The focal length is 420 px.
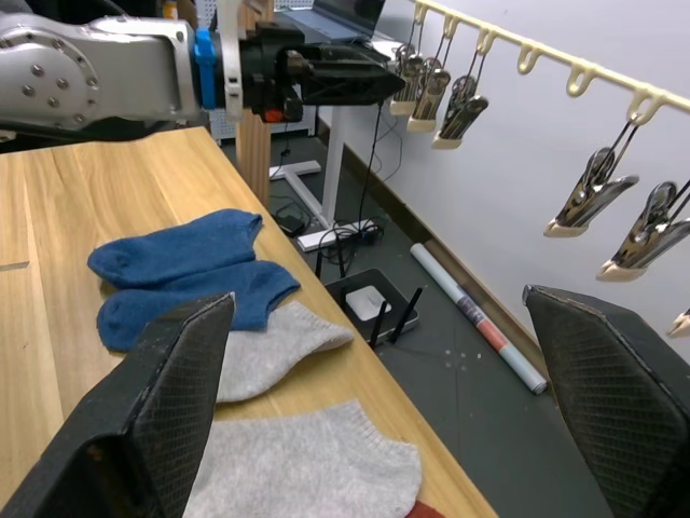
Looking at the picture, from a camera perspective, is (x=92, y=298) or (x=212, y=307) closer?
(x=212, y=307)

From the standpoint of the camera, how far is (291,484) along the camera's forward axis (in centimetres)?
29.3

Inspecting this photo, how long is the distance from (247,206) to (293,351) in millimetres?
240

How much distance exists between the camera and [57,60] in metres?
0.23

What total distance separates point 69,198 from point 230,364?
32.9 centimetres

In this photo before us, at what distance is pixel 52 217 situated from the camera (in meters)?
0.48

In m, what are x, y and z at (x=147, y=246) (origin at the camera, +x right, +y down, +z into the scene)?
(-0.207, -0.010, 0.438)

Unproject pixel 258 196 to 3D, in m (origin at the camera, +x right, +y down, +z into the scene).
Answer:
(-0.135, -0.092, 0.657)

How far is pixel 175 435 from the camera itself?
2.74 inches

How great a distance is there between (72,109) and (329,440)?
0.28m

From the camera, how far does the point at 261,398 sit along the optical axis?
34.3cm

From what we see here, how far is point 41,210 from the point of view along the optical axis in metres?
0.48

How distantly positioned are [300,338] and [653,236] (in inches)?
10.83

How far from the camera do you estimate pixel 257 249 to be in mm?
479

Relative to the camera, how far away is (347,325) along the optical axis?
1.360ft

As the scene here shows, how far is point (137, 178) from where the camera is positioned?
1.823ft

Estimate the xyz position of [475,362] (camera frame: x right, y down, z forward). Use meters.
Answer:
(0.383, 0.310, 1.222)

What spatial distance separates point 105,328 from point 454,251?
117.0 cm

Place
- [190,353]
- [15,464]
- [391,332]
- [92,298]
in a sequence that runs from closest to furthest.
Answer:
[190,353]
[15,464]
[92,298]
[391,332]

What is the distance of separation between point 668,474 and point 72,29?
1.046ft

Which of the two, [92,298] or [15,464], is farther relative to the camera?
[92,298]

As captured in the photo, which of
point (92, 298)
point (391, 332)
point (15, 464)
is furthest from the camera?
point (391, 332)

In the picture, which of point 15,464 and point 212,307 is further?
point 15,464
